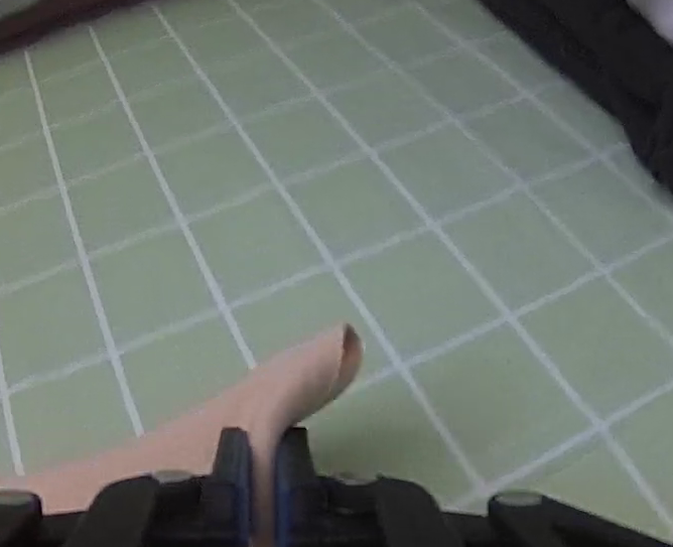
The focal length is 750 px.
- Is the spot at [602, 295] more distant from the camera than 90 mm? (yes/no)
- yes
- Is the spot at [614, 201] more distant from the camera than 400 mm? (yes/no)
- no
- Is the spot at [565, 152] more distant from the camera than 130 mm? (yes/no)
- yes
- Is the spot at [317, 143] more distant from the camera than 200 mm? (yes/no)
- yes
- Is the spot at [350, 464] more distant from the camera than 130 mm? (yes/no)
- yes
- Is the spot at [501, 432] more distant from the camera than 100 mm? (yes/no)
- yes
